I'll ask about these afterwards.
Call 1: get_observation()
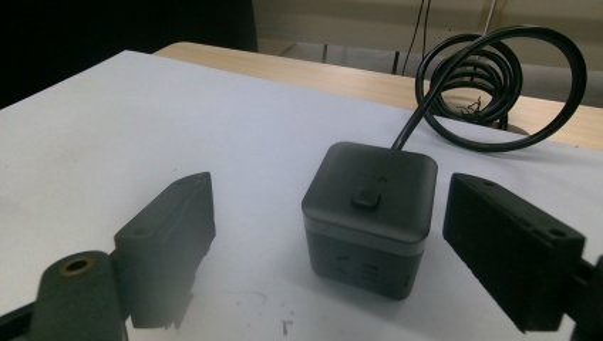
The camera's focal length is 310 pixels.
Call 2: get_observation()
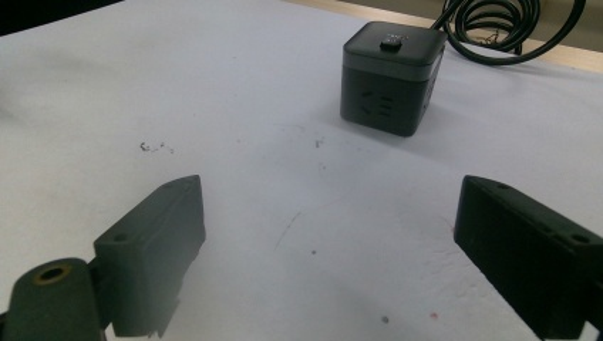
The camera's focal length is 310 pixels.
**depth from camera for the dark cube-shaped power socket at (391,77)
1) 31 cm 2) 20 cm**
2) 20 cm

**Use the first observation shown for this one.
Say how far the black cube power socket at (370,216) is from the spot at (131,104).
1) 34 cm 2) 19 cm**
1) 34 cm

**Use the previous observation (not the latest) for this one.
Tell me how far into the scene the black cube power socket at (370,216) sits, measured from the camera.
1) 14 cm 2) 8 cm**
1) 14 cm

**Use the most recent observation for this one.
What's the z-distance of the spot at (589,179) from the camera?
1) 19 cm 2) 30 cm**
1) 19 cm

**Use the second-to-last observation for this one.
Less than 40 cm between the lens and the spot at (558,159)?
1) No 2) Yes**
2) Yes

